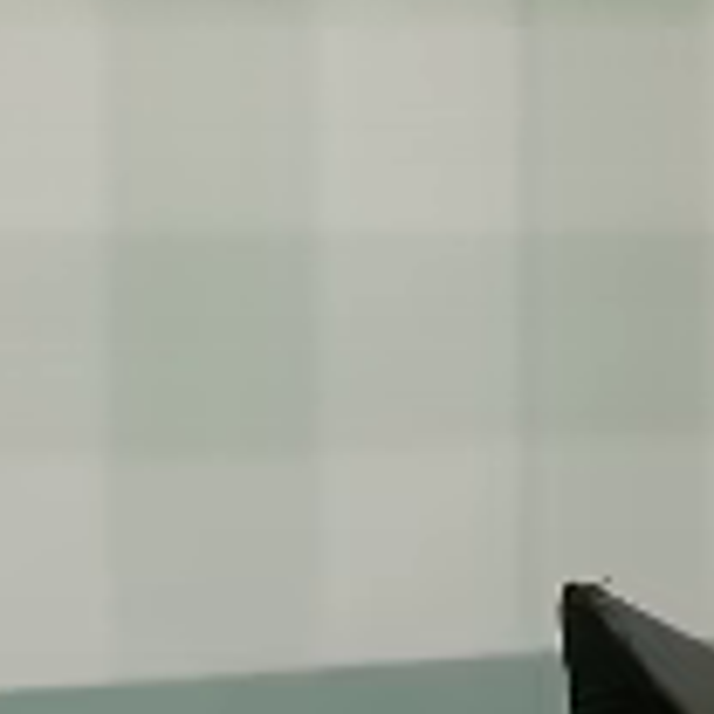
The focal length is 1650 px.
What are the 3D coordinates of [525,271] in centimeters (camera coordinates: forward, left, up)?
(31.3, -3.1, 1.6)

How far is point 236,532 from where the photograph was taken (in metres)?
0.298

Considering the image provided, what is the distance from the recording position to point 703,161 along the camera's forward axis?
1.058 ft

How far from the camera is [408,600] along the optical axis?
1.011 feet

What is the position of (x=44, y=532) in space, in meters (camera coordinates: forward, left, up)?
(0.288, 0.055, -0.031)

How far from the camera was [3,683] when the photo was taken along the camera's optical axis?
0.940 ft

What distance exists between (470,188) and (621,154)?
31mm

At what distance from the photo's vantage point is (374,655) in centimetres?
30.7

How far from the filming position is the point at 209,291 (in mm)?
295

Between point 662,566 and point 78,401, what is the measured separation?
0.118 meters

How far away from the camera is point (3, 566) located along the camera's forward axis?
286 millimetres

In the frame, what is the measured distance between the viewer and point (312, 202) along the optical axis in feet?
0.983

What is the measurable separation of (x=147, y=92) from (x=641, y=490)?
0.121 metres

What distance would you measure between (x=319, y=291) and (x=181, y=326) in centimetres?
2.6

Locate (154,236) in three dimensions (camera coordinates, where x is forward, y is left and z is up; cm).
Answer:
(29.1, 3.6, 2.1)

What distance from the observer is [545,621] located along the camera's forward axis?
317mm

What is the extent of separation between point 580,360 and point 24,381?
0.105 meters

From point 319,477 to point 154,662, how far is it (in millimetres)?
45
